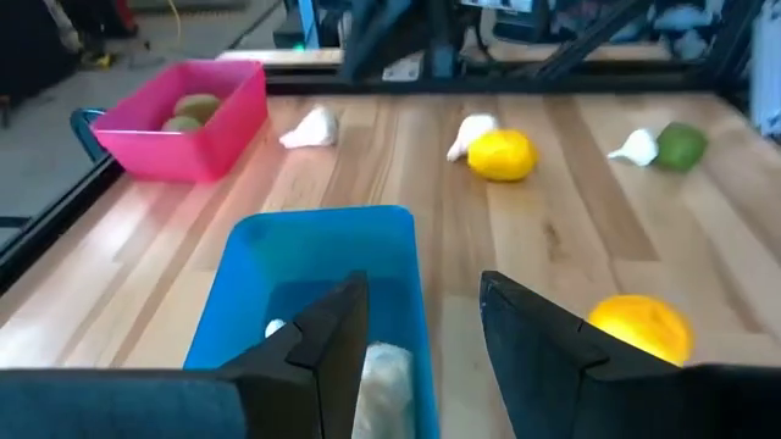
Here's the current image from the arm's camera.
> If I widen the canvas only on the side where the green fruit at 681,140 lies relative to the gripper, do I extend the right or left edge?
Right
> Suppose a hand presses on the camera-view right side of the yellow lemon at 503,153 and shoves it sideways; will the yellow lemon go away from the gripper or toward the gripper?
Toward the gripper
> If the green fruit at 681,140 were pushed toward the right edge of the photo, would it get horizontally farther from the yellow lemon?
Yes
